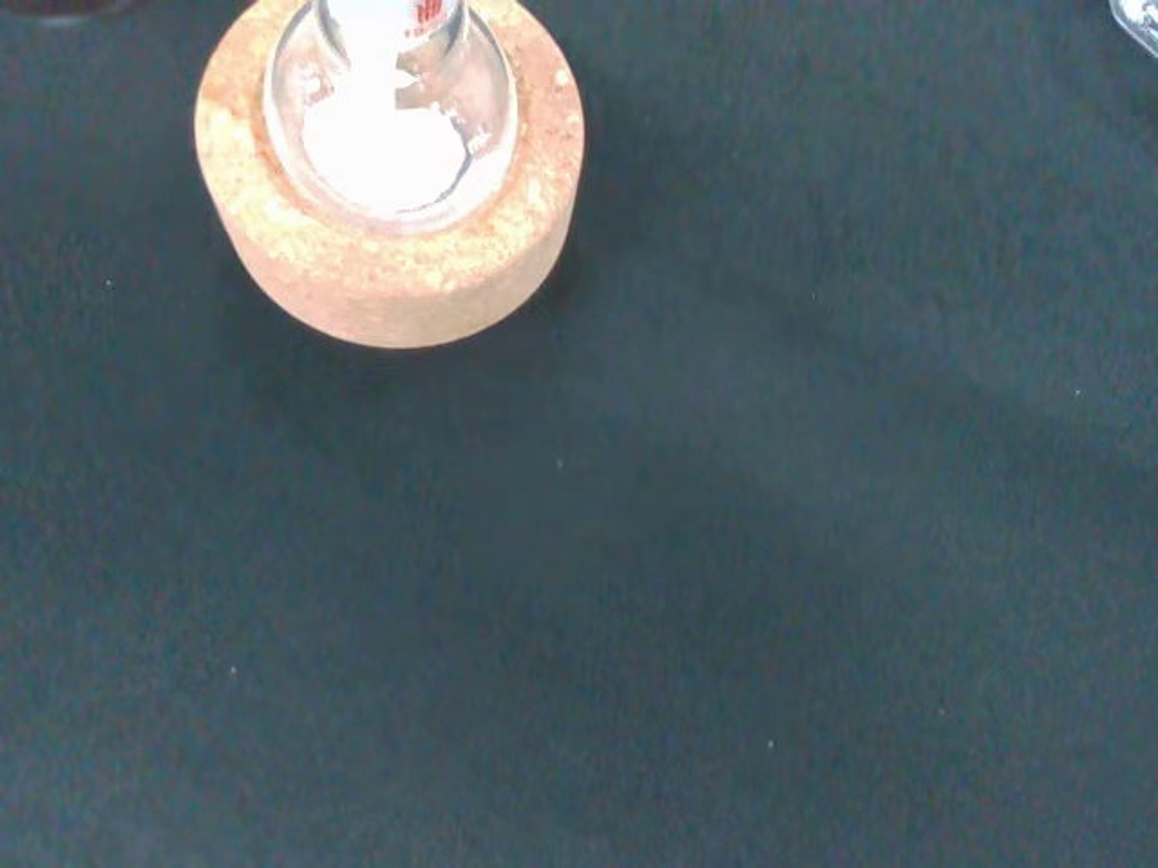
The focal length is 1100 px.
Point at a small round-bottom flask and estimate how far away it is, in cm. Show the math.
Position in the image: (391, 103)
Edge pixels: (266, 117), (516, 117)
Apparent span = 516 − 266 = 250 px
True span ≈ 4.9 cm
Distance from the camera = focal length × true span ÷ apparent span = 1100 × 4.9 ÷ 250 = 21.6 cm
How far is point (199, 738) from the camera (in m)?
0.219
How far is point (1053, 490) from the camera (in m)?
0.255
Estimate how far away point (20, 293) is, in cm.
23.9
